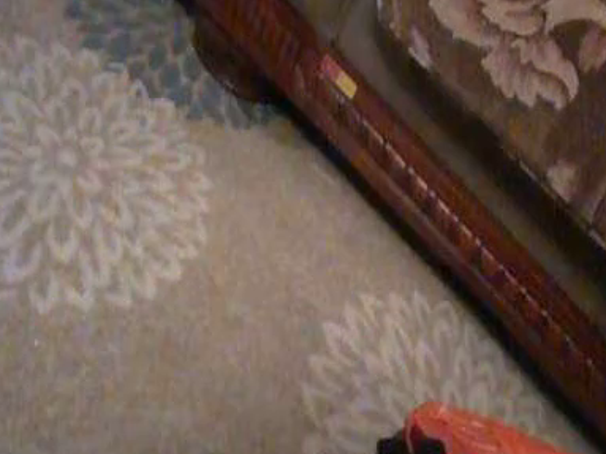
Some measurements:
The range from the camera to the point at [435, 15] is 22 inches.
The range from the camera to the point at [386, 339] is 28 inches.
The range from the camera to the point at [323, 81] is 29 inches.
